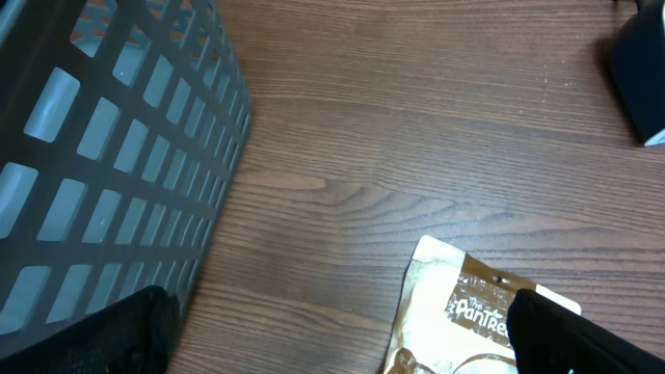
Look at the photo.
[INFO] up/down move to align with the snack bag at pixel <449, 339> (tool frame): Down by 18.3 cm.
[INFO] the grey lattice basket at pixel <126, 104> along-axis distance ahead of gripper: 9.4 cm.
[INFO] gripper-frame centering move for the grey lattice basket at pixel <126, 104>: Left by 10.1 cm / up by 3.7 cm.
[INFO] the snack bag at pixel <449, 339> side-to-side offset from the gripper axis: Right by 10.5 cm.
